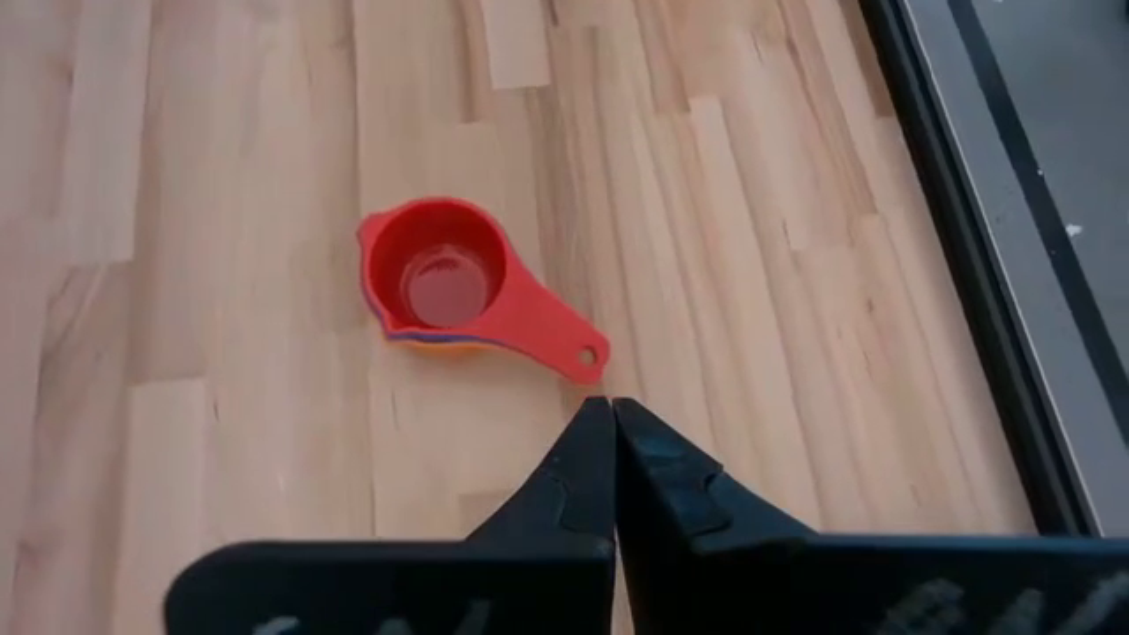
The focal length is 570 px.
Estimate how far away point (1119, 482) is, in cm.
33.8
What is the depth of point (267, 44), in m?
0.397
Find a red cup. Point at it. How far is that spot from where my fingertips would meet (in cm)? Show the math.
Where the fingertips would meet: at (614, 419), depth ≈ 10.9 cm
Red cup: at (456, 293), depth ≈ 34.7 cm
Ahead = object depth - fingertip depth = 34.7 - 10.9 = 23.8 cm
Right of the fingertips ≈ -7.3 cm
Down from the fingertips ≈ -3.5 cm
Distance = √(ahead² + right² + down²) = √(23.8² + (-7.3)² + (-3.5)²) = 25.1 cm
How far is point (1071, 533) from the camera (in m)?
0.323
